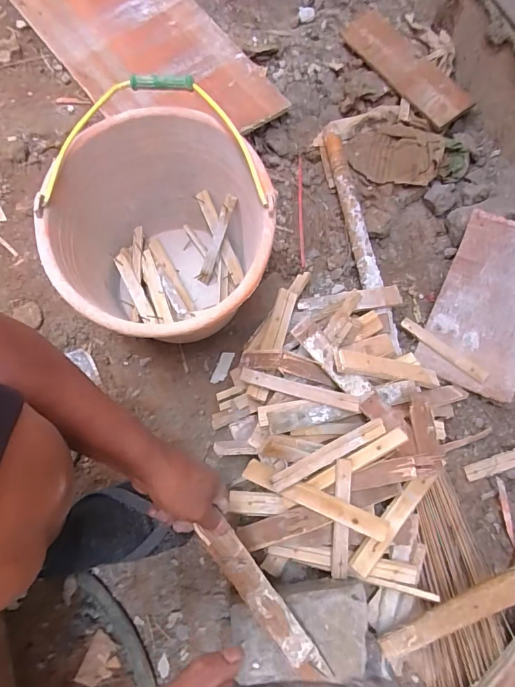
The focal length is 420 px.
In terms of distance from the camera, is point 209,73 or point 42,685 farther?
point 209,73

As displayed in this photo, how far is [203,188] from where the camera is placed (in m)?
0.662

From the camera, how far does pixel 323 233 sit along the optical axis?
31.36 inches

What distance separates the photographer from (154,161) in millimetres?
626

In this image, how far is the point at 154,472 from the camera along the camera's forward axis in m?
0.406

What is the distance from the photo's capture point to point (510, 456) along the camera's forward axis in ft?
2.202

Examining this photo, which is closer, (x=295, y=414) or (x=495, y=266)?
(x=295, y=414)

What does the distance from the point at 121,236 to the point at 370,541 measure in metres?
0.597

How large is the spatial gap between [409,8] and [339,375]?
2.990ft

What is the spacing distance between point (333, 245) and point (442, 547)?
1.713ft

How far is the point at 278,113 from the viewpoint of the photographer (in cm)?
82.2

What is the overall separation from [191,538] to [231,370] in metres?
0.253

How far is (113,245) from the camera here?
69.1 centimetres

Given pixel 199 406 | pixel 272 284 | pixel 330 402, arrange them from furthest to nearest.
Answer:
1. pixel 272 284
2. pixel 199 406
3. pixel 330 402

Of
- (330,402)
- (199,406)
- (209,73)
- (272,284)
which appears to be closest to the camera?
(330,402)

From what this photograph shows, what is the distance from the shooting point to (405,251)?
0.803 metres

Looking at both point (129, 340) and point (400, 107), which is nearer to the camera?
point (129, 340)

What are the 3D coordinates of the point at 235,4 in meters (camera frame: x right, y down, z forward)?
(-0.049, -0.753, 0.944)

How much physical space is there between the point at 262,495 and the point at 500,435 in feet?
1.348

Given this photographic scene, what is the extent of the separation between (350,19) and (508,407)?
918 millimetres

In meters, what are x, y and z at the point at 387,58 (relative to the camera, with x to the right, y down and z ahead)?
(0.268, -0.585, 0.875)

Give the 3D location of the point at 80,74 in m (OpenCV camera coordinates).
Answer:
(-0.348, -0.526, 0.831)

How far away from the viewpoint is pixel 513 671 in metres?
0.529
